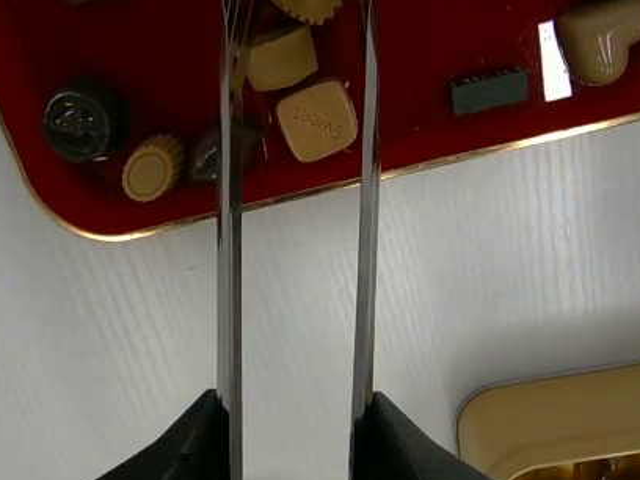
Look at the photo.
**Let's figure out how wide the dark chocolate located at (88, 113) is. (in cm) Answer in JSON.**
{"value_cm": 2.8}

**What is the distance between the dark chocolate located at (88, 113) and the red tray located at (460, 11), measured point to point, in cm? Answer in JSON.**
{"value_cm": 13.1}

